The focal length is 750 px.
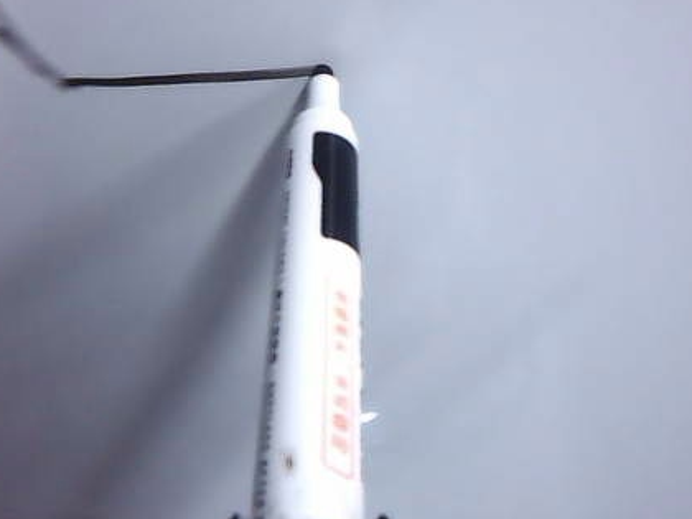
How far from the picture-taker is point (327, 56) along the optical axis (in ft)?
0.545

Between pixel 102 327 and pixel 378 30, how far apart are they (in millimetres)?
135

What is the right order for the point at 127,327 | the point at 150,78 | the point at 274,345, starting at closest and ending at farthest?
the point at 274,345, the point at 150,78, the point at 127,327

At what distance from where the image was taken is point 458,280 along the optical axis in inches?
8.29

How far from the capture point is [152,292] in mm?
227

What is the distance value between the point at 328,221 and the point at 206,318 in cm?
11.2

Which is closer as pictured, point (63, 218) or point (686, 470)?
point (63, 218)

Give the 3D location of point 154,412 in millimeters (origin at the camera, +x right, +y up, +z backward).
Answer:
(-68, -54, -271)

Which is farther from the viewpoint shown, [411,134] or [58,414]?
[58,414]

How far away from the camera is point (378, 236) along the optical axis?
0.202m

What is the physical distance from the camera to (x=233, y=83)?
0.174 metres

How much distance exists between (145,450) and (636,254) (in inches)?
7.56

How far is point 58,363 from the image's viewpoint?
255 millimetres

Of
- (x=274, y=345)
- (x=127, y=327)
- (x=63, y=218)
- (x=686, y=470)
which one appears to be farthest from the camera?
(x=686, y=470)

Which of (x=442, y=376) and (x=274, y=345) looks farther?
(x=442, y=376)

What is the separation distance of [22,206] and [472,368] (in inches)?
5.49

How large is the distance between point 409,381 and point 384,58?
11.7 centimetres

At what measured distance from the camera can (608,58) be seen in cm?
15.9

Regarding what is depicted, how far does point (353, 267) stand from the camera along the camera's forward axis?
0.418 feet

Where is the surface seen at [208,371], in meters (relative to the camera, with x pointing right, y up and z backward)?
(-0.045, -0.037, -0.251)

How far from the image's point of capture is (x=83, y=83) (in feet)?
0.585

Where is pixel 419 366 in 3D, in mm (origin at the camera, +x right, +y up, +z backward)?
(23, -34, -239)

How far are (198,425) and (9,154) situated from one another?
121mm
